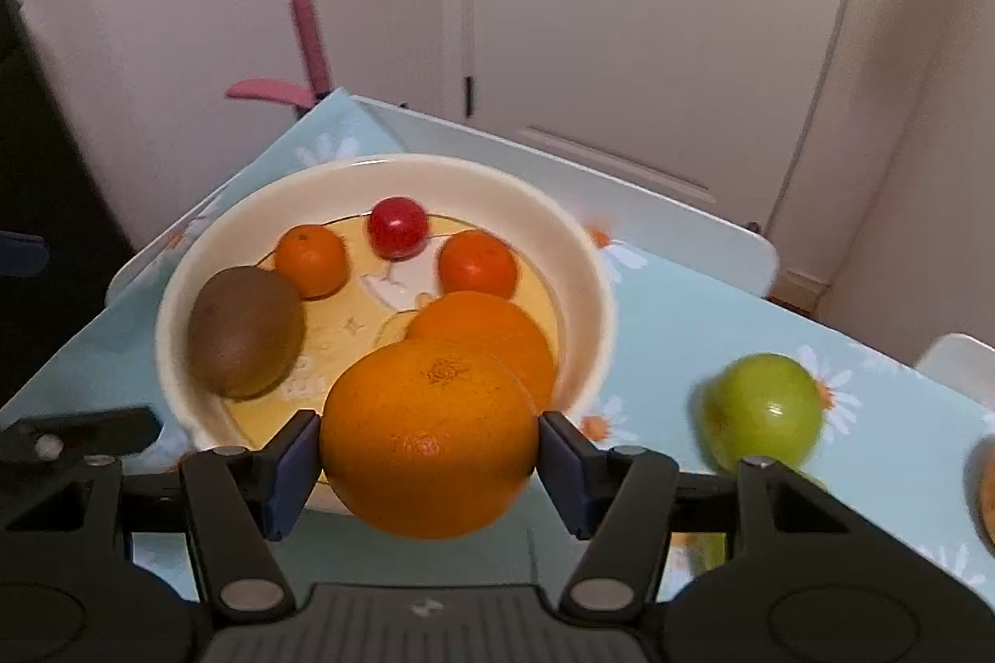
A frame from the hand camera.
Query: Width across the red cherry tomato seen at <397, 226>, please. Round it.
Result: 3 cm
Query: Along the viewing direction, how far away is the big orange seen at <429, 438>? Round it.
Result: 12 cm
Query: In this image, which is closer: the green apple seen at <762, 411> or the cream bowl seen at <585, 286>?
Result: The green apple
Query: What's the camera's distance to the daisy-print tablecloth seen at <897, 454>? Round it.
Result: 21 cm
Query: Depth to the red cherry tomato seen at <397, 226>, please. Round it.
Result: 29 cm
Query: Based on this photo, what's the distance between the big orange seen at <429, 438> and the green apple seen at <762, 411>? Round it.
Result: 15 cm
